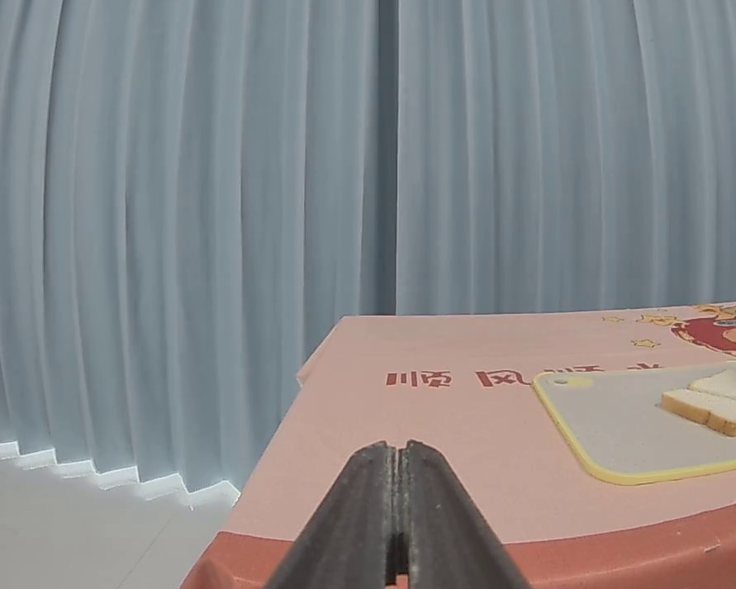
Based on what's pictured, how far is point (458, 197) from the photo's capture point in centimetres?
121.0

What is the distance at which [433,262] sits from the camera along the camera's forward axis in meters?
1.25

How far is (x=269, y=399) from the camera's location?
1.33m

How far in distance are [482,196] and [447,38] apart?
0.50 metres

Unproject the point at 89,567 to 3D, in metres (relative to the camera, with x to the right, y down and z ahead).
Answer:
(-0.777, 0.791, 0.999)

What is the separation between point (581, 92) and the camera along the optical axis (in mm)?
1137

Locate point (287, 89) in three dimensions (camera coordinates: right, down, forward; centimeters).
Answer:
(-24.5, -60.1, 117.5)

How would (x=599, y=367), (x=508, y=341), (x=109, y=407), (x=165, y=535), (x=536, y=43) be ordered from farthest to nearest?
(x=109, y=407), (x=165, y=535), (x=536, y=43), (x=508, y=341), (x=599, y=367)

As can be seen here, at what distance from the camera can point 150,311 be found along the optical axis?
1.34 metres

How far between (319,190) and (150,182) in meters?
0.56

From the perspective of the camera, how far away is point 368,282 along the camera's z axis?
123.1 centimetres

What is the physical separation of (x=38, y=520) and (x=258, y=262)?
45.33 inches

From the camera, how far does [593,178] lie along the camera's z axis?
116.8 centimetres

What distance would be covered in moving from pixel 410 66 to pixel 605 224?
2.461 feet

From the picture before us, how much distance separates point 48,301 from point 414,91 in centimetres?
144.0

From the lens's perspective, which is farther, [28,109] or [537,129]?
[28,109]

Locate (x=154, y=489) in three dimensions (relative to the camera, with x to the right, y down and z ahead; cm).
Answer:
(-75.6, 71.2, 141.1)

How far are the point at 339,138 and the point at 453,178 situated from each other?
35.2 cm

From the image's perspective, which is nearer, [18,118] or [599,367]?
[599,367]

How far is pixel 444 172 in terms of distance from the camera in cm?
120.5

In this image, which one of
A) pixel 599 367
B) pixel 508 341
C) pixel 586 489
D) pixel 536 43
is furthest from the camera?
pixel 536 43

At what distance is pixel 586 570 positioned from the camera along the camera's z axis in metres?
0.17
